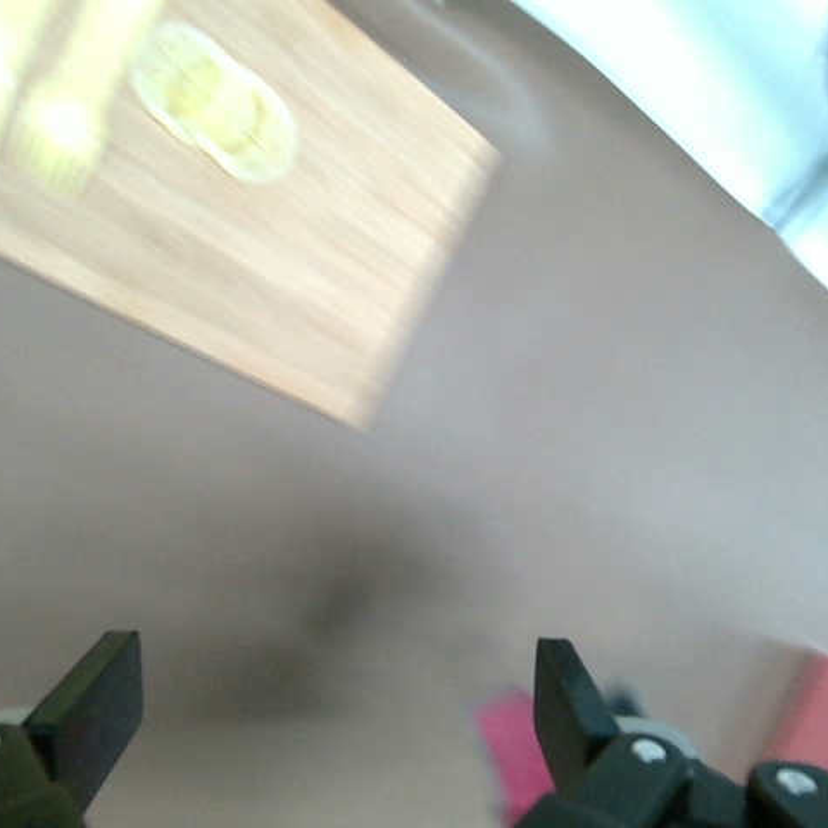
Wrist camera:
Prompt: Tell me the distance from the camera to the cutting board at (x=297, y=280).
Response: about 18.5 inches

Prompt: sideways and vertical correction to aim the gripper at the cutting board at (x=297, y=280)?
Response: left by 1.9 inches / up by 5.3 inches

